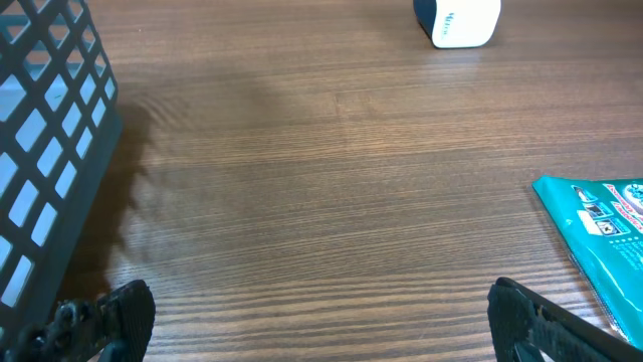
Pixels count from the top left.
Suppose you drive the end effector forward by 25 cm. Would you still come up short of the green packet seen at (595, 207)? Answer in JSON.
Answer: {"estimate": false}
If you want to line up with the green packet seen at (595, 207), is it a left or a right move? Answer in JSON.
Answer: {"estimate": "right"}
